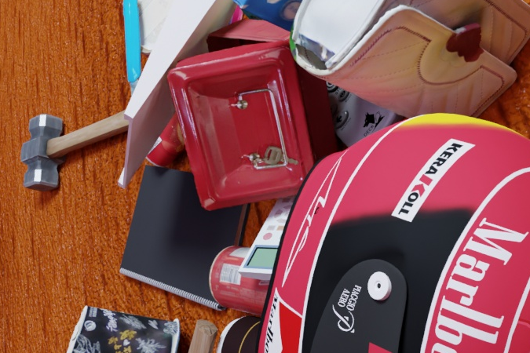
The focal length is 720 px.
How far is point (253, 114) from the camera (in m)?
0.67
